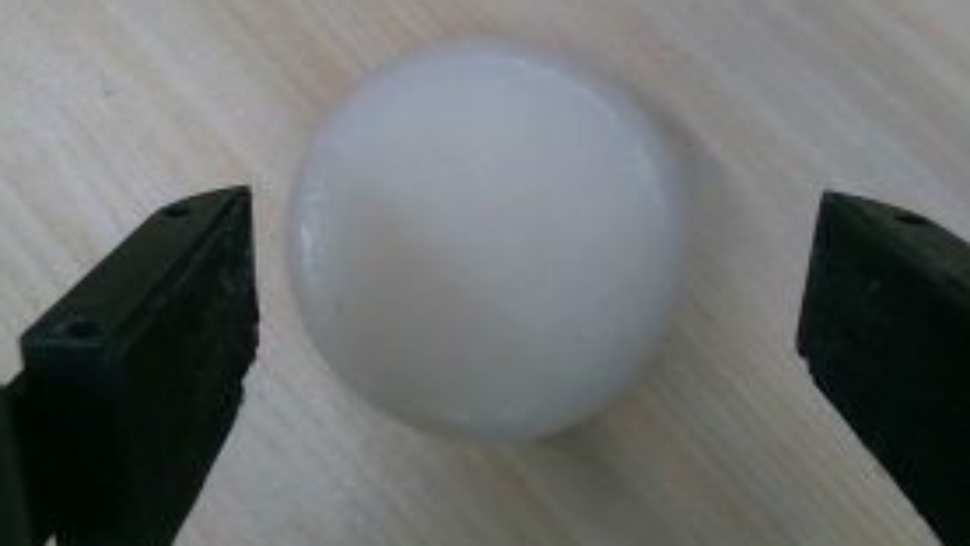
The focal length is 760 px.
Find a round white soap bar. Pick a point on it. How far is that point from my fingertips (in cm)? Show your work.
Where the fingertips would meet: at (514, 218), depth: about 11.2 cm
Round white soap bar: at (488, 229), depth: about 11.6 cm
Ahead = object depth - fingertip depth = 11.6 - 11.2 = 0.4 cm
Right of the fingertips: about -0.4 cm
Down from the fingertips: about 0.2 cm
Distance = sqrt(ahead^2 + right^2 + down^2) = sqrt(0.4^2 + (-0.4)^2 + 0.2^2) = 0.6 cm
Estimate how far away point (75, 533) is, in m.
0.068
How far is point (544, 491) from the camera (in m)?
0.148
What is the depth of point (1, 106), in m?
0.160
